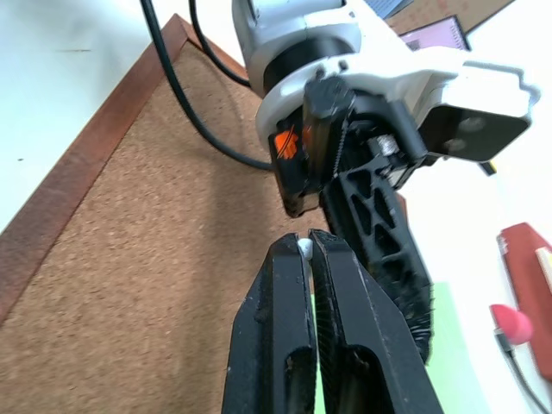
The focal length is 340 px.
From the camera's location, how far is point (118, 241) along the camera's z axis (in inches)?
6.07

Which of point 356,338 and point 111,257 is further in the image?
point 111,257

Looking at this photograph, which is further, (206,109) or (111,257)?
(206,109)

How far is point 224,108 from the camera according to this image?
9.55 inches

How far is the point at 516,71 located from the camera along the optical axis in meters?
0.135

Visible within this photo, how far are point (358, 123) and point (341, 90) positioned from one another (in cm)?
2.9

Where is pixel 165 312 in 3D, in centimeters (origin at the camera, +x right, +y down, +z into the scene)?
(-4.8, 4.7, 15.5)

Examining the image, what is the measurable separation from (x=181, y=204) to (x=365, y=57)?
115 mm

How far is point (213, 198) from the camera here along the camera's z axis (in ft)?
0.657

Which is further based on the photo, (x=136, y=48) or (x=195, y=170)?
(x=136, y=48)

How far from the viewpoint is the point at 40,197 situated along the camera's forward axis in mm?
139

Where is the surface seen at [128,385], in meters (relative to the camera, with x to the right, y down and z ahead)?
(-0.056, 0.070, 0.134)

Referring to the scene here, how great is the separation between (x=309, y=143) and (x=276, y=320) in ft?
0.225

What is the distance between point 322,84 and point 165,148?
11.2cm

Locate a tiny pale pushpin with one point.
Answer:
(304, 248)

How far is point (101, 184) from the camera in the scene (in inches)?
6.28

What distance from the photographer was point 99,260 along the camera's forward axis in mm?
145

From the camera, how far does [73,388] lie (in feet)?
0.402
